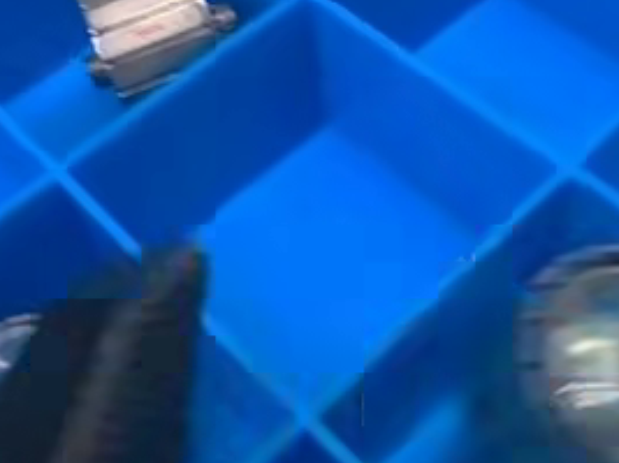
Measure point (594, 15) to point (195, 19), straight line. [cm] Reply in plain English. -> Point (195, 19) lies at a distance from point (594, 15) of about 8.2 centimetres.
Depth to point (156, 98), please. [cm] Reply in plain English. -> Measured from the camera, point (156, 98) is 15.3 centimetres away.
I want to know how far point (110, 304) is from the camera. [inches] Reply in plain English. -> Point (110, 304) has a depth from the camera of 3.3 inches.
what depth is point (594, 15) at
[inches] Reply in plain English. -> The z-distance from the camera to point (594, 15) is 7.3 inches.
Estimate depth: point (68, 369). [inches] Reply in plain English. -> The depth of point (68, 369) is 2.9 inches.
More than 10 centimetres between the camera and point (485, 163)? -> Yes
